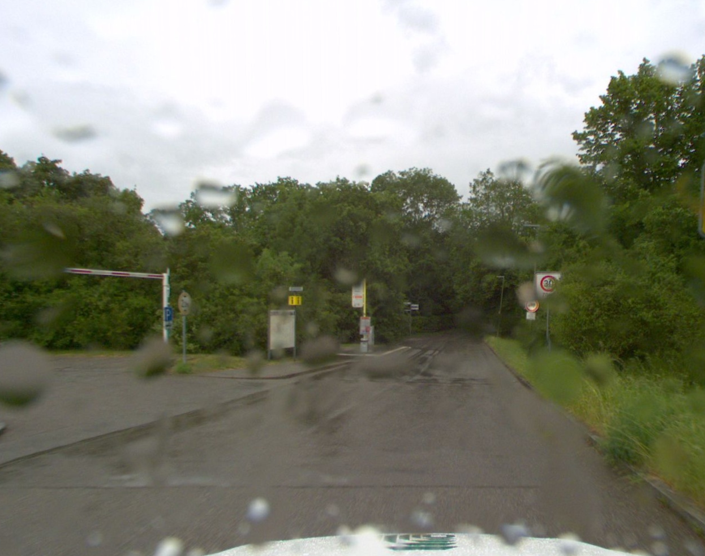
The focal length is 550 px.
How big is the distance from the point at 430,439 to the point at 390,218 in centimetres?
4002

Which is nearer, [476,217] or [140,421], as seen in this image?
[140,421]

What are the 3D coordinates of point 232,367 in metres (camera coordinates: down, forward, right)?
(2.79, 17.37, -3.65)

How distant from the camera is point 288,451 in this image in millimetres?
6517

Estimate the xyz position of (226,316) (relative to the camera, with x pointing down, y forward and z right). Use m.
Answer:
(1.58, 22.37, -4.93)

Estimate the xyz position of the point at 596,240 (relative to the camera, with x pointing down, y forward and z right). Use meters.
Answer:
(-1.64, 23.65, 10.88)

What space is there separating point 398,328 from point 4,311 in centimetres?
3092

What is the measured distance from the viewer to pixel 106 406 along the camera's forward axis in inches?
399

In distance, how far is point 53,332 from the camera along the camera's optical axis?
72.3ft

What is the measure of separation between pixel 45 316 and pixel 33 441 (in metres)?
18.0

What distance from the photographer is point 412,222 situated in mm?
79833

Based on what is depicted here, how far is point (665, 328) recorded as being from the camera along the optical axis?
1115 centimetres

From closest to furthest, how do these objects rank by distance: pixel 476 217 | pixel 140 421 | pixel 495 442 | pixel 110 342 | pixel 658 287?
1. pixel 495 442
2. pixel 140 421
3. pixel 658 287
4. pixel 110 342
5. pixel 476 217

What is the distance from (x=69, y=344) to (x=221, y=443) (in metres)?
18.0

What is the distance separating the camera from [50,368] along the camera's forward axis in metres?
15.5

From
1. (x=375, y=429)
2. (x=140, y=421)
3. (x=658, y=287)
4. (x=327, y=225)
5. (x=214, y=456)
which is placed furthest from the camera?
(x=327, y=225)

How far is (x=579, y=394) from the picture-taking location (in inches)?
334

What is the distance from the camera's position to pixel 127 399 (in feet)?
35.5

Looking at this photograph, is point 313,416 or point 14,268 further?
point 14,268

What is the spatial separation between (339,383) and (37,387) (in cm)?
692

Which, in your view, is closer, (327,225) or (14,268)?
(14,268)

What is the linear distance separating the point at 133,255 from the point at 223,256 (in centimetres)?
361

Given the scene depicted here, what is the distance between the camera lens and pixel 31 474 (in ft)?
19.8
